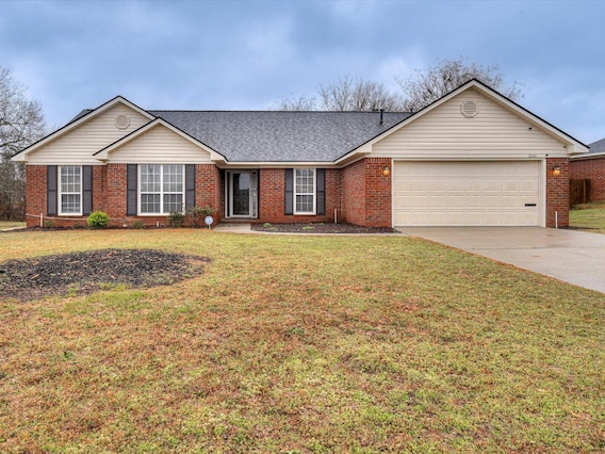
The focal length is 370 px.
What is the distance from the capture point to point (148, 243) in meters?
9.10

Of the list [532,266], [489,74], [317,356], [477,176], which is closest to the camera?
[317,356]

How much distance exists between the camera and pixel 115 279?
209 inches

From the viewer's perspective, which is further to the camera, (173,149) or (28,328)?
(173,149)

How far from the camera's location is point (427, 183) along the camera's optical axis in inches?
538

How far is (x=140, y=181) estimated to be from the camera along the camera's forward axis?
14129 mm

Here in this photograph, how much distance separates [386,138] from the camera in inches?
518

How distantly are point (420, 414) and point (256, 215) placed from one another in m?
15.7

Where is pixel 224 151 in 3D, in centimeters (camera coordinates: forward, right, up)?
(1641, -348, 333)

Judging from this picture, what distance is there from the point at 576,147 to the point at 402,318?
42.8 feet

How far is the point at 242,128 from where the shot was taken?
730 inches

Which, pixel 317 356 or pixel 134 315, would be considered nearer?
pixel 317 356

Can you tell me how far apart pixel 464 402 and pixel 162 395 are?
187 centimetres

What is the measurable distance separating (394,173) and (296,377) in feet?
38.5

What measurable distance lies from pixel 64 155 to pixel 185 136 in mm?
5096

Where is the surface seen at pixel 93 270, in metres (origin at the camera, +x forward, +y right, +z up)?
(5.83, -3.33, -0.68)

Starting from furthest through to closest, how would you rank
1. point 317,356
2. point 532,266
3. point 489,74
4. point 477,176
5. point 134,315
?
point 489,74 → point 477,176 → point 532,266 → point 134,315 → point 317,356

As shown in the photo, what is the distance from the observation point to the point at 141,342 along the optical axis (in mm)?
3129

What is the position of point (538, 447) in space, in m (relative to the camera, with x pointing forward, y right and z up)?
(1.91, 1.19, -1.11)

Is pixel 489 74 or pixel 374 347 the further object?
pixel 489 74

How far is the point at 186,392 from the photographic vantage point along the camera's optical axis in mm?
2368

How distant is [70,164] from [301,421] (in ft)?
52.2

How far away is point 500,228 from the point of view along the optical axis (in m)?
13.0
